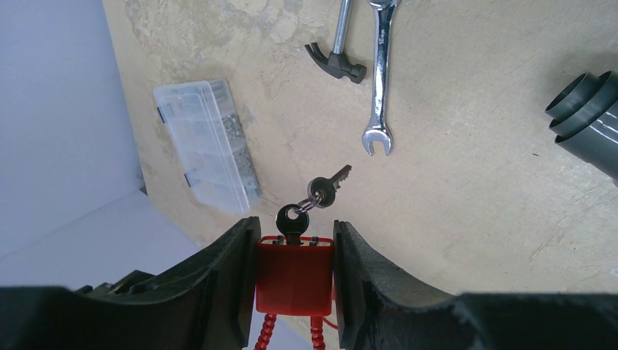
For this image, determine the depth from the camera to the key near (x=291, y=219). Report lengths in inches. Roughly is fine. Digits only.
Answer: 6
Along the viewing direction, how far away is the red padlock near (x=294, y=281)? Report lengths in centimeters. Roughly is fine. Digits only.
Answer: 13
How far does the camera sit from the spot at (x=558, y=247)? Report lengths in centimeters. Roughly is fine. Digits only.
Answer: 27
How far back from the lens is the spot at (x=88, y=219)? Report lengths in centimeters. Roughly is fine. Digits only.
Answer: 79
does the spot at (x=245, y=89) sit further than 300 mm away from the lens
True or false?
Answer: true
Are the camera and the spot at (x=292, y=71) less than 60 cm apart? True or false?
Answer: true
